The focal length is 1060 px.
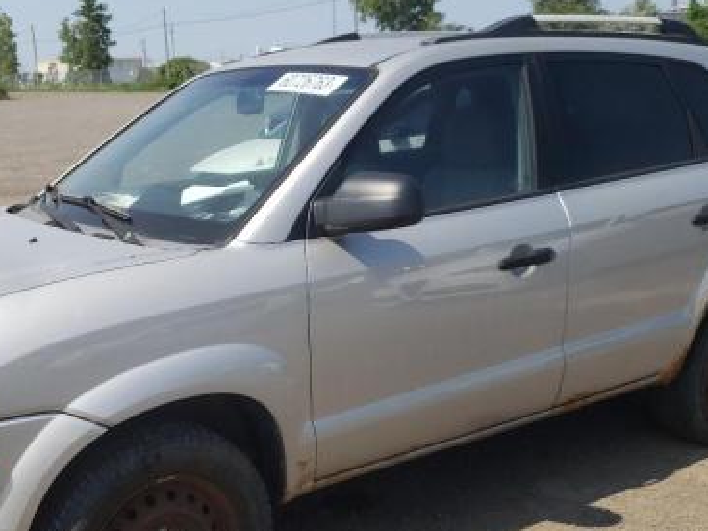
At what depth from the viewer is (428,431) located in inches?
143

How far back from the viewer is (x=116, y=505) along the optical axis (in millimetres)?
2863

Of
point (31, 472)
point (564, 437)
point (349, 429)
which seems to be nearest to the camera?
point (31, 472)

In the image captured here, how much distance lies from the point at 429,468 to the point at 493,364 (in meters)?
0.97

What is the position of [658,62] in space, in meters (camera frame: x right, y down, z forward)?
(1.27, -0.84, 4.56)

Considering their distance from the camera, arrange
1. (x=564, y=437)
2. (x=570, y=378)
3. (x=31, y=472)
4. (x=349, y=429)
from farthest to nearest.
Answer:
(x=564, y=437) → (x=570, y=378) → (x=349, y=429) → (x=31, y=472)

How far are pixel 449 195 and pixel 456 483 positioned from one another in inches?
52.9

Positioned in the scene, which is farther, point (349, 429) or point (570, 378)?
point (570, 378)

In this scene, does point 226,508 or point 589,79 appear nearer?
point 226,508

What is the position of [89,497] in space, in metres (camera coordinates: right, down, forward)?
(-0.72, 0.63, 2.79)

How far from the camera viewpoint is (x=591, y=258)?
3973 millimetres

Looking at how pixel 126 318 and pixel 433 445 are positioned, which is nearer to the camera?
pixel 126 318

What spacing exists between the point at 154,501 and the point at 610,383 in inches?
80.1

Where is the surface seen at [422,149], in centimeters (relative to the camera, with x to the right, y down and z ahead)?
(23, -40, 368)

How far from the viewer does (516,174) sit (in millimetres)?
3892

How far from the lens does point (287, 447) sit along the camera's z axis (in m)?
3.24

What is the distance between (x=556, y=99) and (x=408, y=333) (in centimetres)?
120

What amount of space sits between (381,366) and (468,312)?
39cm

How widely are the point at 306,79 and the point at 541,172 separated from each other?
3.03 feet

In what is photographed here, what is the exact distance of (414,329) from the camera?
3.46 metres

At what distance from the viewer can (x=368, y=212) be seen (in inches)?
124

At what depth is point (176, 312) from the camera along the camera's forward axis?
2938 mm

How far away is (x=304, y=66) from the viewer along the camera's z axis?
155 inches
